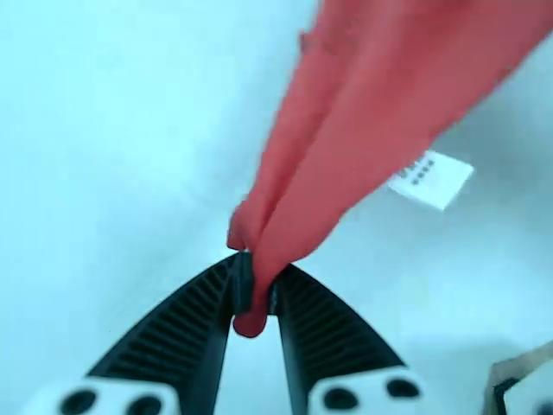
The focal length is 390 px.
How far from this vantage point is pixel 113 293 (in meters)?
0.36

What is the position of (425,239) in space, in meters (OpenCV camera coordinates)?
(0.097, 0.021, 0.256)

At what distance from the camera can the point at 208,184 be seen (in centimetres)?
30.4

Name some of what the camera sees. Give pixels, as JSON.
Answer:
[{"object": "white label", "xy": [429, 179]}, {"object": "red shirt", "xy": [363, 130]}]

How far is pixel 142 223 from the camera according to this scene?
333 mm

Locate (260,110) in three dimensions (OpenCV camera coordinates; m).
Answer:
(-0.012, -0.069, 0.279)

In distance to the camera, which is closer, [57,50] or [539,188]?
[539,188]

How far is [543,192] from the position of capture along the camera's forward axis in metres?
0.23

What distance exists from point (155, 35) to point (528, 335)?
0.33 meters

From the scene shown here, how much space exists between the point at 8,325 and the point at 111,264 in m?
0.17

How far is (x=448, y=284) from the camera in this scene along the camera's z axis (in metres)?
0.26

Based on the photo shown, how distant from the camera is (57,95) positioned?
0.34 metres

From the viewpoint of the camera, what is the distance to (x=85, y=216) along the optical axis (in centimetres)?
35.4

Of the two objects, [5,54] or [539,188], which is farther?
[5,54]

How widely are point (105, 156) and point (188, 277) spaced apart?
0.12 meters

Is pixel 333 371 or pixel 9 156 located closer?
pixel 333 371

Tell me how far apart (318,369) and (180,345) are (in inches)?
1.26

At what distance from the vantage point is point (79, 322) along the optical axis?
37.7cm
